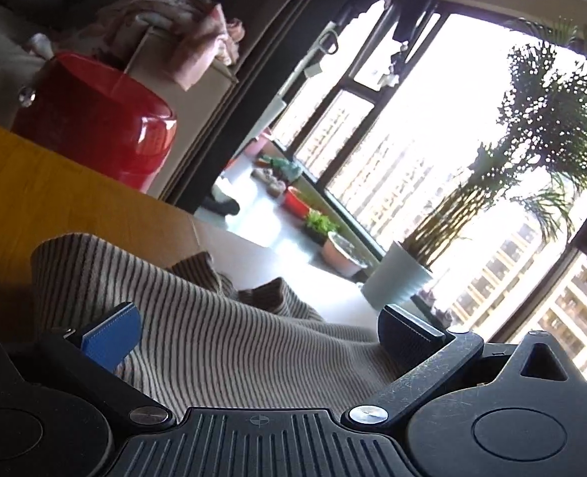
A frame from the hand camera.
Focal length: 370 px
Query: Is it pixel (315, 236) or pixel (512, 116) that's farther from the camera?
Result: pixel (315, 236)
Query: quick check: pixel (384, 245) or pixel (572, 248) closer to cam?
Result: pixel (572, 248)
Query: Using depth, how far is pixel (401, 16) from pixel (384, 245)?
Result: 1.78m
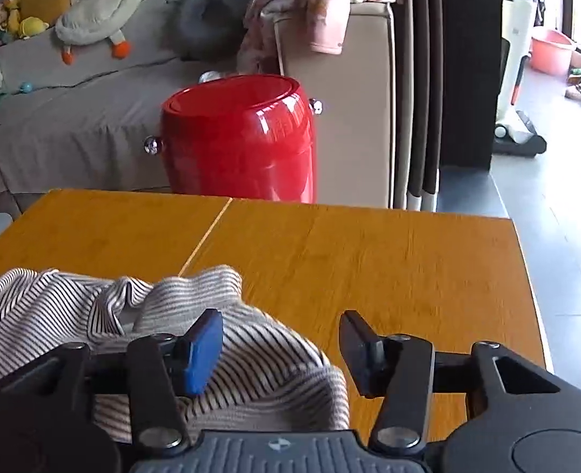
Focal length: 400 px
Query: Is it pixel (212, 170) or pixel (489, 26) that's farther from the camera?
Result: pixel (489, 26)
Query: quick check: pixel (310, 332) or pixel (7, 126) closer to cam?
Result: pixel (310, 332)
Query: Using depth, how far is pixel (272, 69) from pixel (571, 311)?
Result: 0.97m
